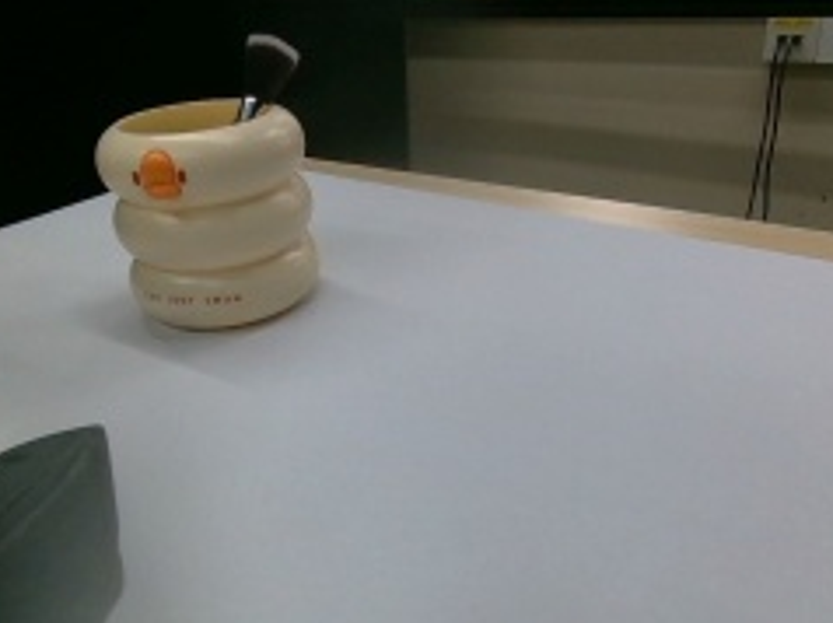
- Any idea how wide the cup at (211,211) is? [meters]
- I'd estimate 0.10 m.
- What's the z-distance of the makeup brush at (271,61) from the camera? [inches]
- It's 15 in away.
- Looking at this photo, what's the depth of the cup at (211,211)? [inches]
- The depth is 14 in.
